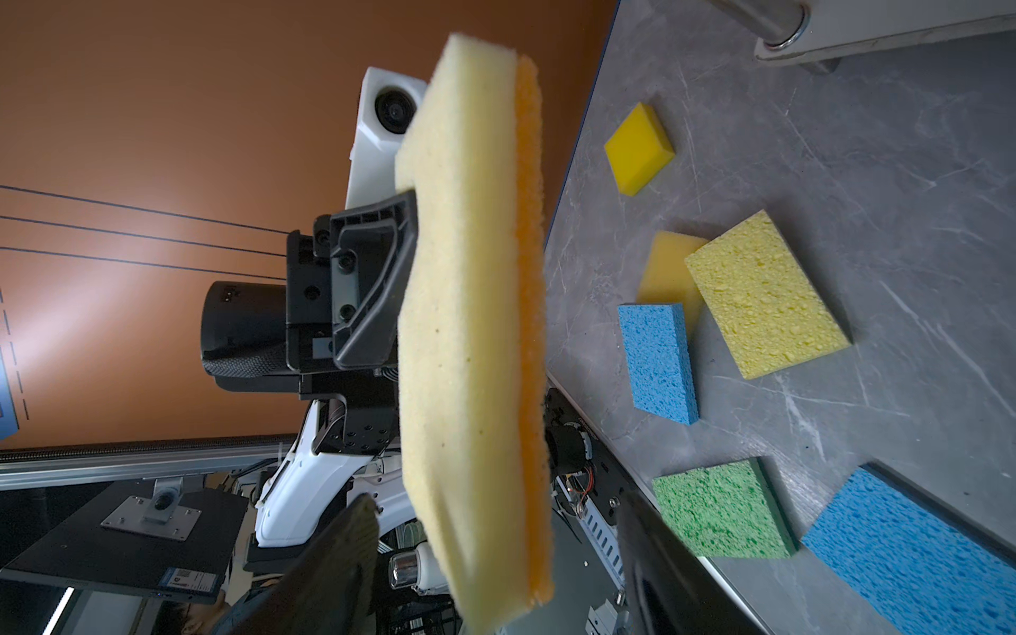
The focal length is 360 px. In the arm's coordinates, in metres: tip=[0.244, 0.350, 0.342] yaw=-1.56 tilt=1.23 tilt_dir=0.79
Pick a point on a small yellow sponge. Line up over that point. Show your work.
Small yellow sponge: at (781, 329)
Spot straight below the gripper: (927, 447)
Offset right in the image: about -0.058 m
Offset up in the image: about 0.085 m
Image right, in the arm's axes = (cos(yaw), sin(yaw)) = (cos(-1.56), sin(-1.56)) = (0.011, -1.000)
Image up, in the arm's axes = (-sin(yaw), cos(yaw)) = (1.000, 0.011)
Move = offset right * image right + offset up * image up = -0.058 * (0.011, -1.000) + 0.085 * (1.000, 0.011) = (0.084, 0.059) m
New position = tip + move = (0.244, 0.350) + (0.084, 0.059) = (0.328, 0.409) m
Length of the move = sqrt(0.084^2 + 0.059^2) = 0.103 m
Lined up before moving (within 0.02 m)? 0.103 >= 0.02, so no
